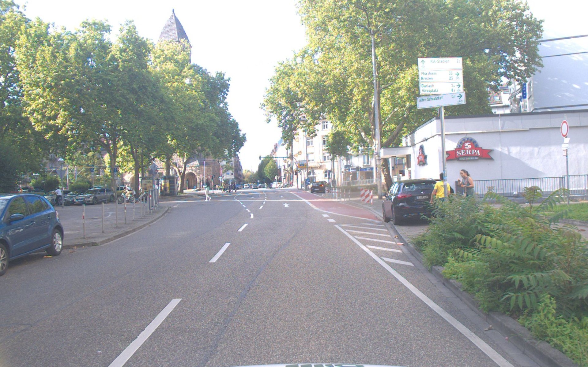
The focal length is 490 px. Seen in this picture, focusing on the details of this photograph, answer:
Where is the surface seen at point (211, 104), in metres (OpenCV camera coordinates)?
(-13.42, -11.12, 75.83)

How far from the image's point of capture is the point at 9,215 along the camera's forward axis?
11.3 metres

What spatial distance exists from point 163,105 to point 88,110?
12.9 meters

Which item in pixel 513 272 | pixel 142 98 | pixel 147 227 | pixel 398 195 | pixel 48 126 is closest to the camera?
pixel 513 272

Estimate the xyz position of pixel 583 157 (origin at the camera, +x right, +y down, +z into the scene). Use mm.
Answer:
(15374, -1177, 26668)

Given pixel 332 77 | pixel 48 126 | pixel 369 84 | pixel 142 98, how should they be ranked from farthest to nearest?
pixel 142 98
pixel 48 126
pixel 369 84
pixel 332 77

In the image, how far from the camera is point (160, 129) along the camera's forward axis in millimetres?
57484

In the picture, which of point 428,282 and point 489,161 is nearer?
point 428,282

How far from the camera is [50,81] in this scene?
135 feet

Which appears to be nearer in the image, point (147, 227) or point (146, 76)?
point (147, 227)

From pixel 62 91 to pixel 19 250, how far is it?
3626cm

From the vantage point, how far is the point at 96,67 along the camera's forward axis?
47.1m

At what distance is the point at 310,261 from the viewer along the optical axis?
953 cm

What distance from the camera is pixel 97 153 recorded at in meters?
62.1

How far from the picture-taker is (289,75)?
135 feet

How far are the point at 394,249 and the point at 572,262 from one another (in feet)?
18.9

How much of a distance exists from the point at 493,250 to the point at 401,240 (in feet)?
23.3

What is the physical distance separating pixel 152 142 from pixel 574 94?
4082cm

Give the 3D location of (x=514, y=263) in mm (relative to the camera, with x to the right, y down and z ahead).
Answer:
(2358, 869, 5412)

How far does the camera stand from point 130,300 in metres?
6.48

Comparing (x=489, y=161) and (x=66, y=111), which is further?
(x=66, y=111)

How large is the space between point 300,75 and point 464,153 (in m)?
12.8

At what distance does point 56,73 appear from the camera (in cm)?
4169
